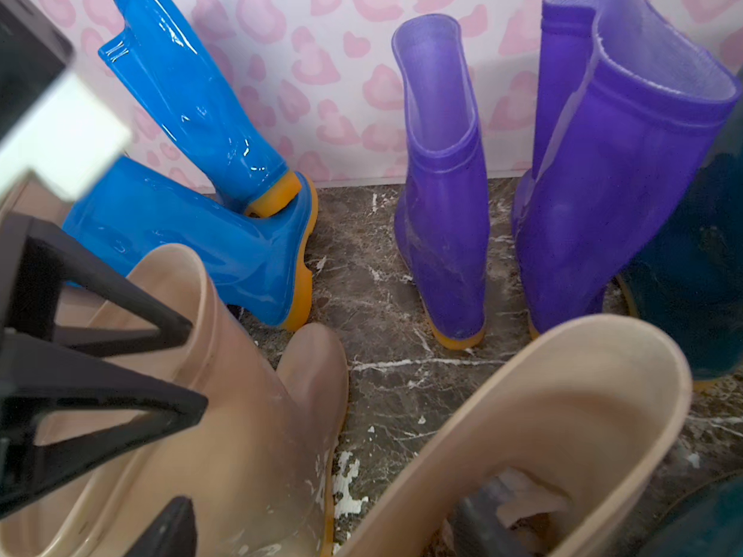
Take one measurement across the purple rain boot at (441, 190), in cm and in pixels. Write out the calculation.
Actual size ≈ 28.9 cm
Edge pixels: (439, 14), (443, 345)
Size in pixels = √((443 − 439)² + (345 − 14)²) = 331 px
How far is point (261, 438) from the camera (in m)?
0.236
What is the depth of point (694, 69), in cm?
20.0
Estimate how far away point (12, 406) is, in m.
0.116
